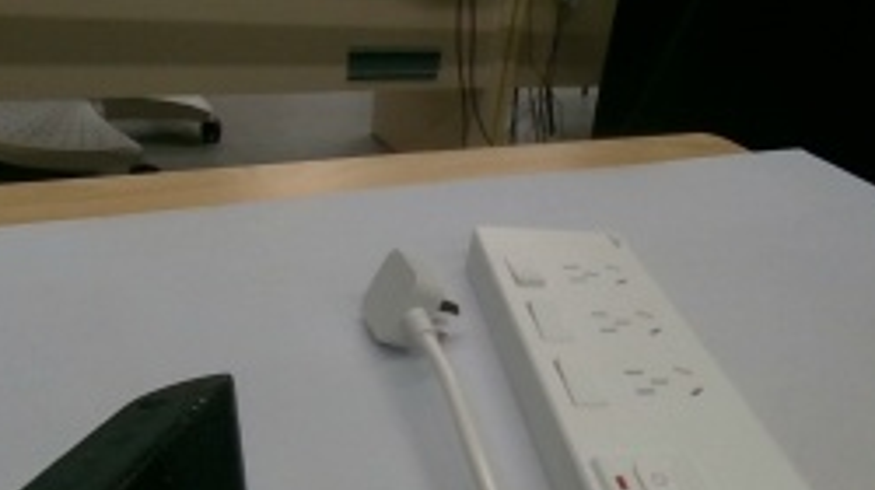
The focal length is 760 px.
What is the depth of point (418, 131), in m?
2.03
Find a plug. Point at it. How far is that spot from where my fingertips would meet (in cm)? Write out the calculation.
Where the fingertips would meet: at (559, 411), depth ≈ 11.4 cm
Plug: at (404, 292), depth ≈ 33.0 cm
Forward = object depth - fingertip depth = 33.0 - 11.4 = 21.6 cm
Right of the fingertips ≈ -4.9 cm
Down from the fingertips ≈ -3.7 cm
Distance = √(forward² + right² + down²) = √(21.6² + (-4.9)² + (-3.7)²) = 22.5 cm
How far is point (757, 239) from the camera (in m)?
0.52
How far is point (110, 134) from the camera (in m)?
1.73
